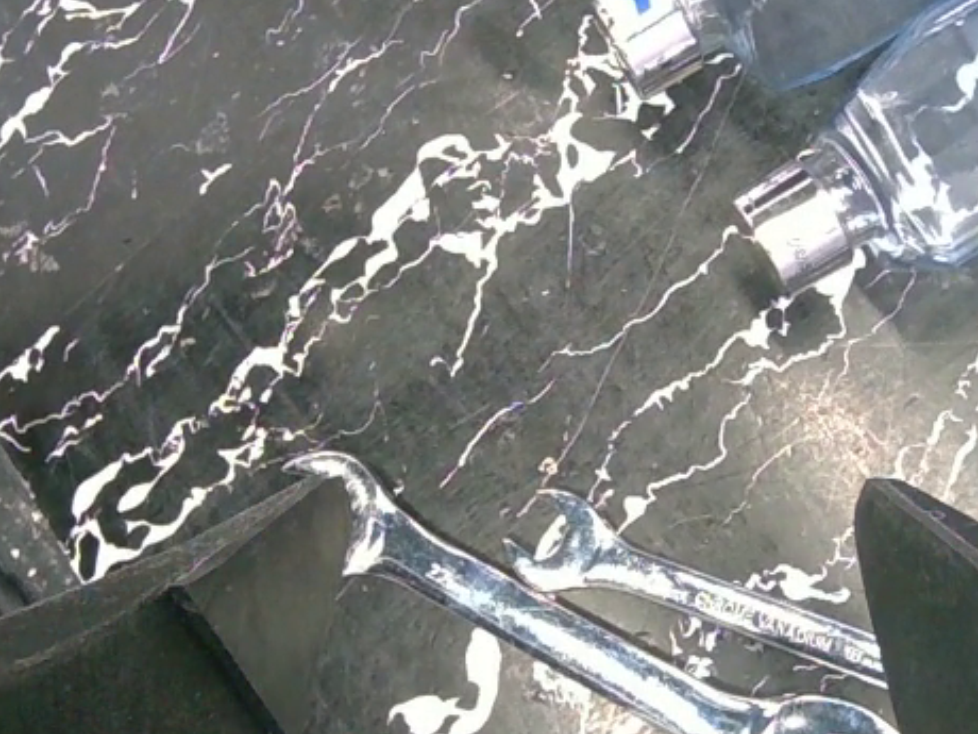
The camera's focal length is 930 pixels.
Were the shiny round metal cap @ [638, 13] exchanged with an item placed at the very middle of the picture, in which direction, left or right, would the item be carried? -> right
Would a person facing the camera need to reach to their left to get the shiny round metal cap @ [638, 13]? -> yes
